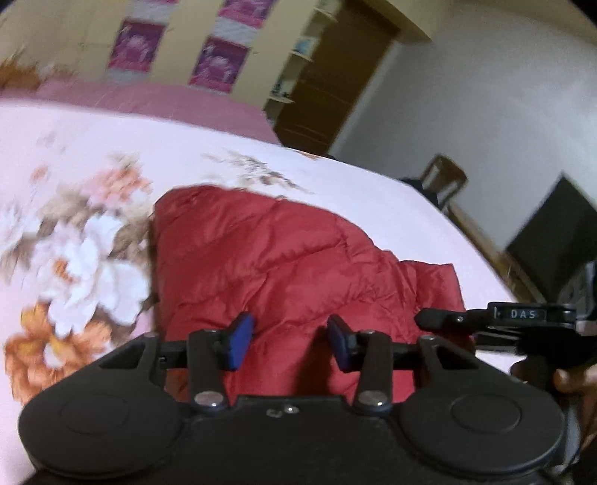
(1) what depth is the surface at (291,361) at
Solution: 126 mm from the camera.
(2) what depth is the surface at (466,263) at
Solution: 568 mm from the camera.
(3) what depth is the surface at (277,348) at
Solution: 129 mm from the camera.
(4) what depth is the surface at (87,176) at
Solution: 239 mm from the camera.
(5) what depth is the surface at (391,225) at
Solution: 506 mm from the camera.
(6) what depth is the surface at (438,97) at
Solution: 2045 mm from the camera.
